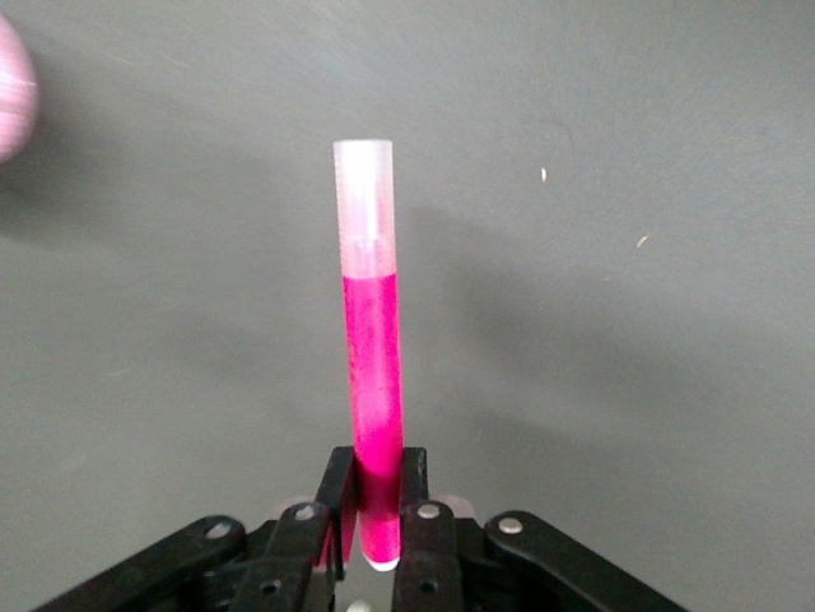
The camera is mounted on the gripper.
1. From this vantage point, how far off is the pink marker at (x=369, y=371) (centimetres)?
I'd say 13.9 cm.
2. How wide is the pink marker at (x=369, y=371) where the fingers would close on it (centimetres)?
Best guess: 1.5 cm.
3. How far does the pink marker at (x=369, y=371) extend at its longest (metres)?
0.127 m, roughly.
